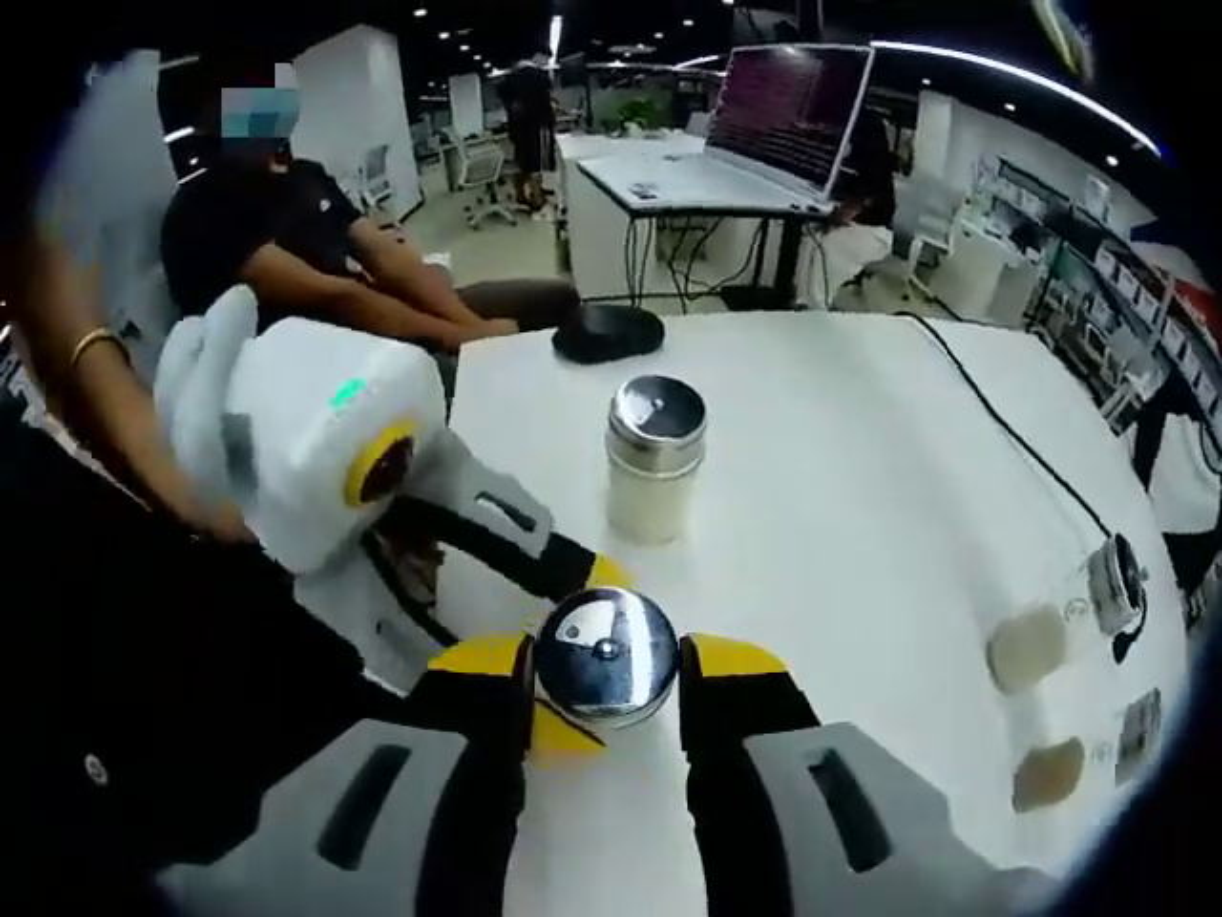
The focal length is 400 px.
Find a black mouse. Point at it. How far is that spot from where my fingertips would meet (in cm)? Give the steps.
Where the fingertips would meet: at (639, 621), depth ≈ 12.8 cm
Black mouse: at (604, 333), depth ≈ 34.4 cm
Ahead = object depth - fingertip depth = 34.4 - 12.8 = 21.6 cm
Right of the fingertips ≈ -1.3 cm
Down from the fingertips ≈ -16.5 cm
Distance = √(ahead² + right² + down²) = √(21.6² + (-1.3)² + (-16.5)²) = 27.2 cm
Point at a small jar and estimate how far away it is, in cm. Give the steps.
Location: (655, 419)
Edges: (608, 456), (699, 463)
Span in pixels = √((699 - 608)² + (463 - 456)²) = 91 px
Physical span ≈ 4.2 cm
Depth = focal length · physical span / span in pixels = 400 · 4.2 / 91 = 18.5 cm
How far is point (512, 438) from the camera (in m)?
0.29
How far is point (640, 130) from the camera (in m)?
2.01
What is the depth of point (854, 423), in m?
0.29
